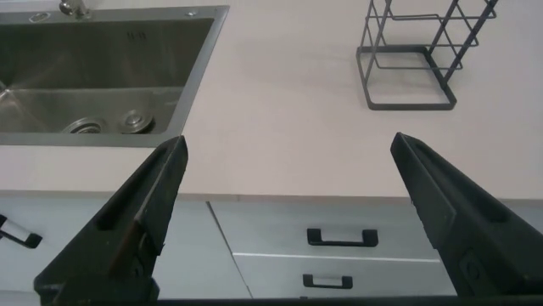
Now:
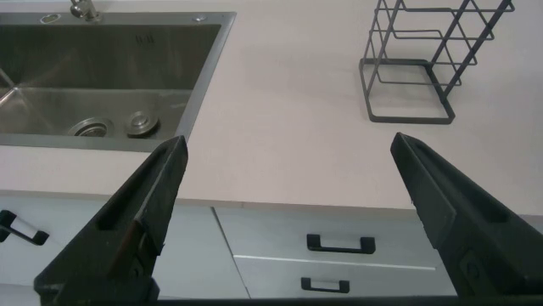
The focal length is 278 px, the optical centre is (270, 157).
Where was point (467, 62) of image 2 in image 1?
[468, 45]
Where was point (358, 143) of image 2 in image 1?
[357, 131]
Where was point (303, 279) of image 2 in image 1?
[305, 275]
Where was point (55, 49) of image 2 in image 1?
[46, 49]
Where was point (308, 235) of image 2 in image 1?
[308, 230]
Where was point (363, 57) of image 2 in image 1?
[360, 45]
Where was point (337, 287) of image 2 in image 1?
[339, 283]
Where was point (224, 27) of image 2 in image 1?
[217, 21]
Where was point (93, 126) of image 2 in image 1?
[87, 126]
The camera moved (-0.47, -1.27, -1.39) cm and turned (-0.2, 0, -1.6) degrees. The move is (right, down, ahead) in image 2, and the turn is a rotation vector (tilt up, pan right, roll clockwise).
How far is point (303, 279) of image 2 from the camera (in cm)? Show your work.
In image 1: (305, 275)
Lens distortion: small
Corrected for the turn = (305, 275) rotated by (0.2, 0, 1.6) degrees = (302, 275)
Parallax in y = 275 - 279 = -4 px, too small to triangulate
Estimated depth ≈ 61.0 cm
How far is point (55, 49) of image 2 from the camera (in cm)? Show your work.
In image 1: (46, 49)
Lens distortion: small
Corrected for the turn = (46, 49) rotated by (0.2, 0, 1.6) degrees = (49, 42)
Parallax in y = 42 - 49 = -7 px, too small to triangulate
Estimated depth ≈ 68.5 cm
